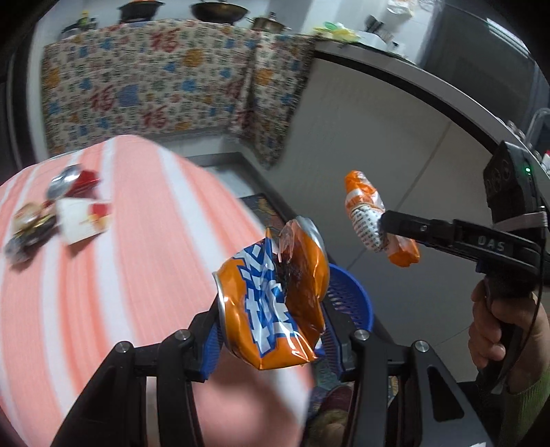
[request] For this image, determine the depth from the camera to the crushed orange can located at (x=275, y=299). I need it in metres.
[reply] 0.10 metres
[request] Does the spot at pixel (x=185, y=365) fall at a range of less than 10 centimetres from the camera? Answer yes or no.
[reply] Yes
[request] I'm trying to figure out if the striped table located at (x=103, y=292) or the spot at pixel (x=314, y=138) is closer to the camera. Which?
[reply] The striped table located at (x=103, y=292)
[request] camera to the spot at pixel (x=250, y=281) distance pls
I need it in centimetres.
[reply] 11 centimetres
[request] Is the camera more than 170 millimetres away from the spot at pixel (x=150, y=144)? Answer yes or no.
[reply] Yes
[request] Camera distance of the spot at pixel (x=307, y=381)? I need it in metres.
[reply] 0.17 metres
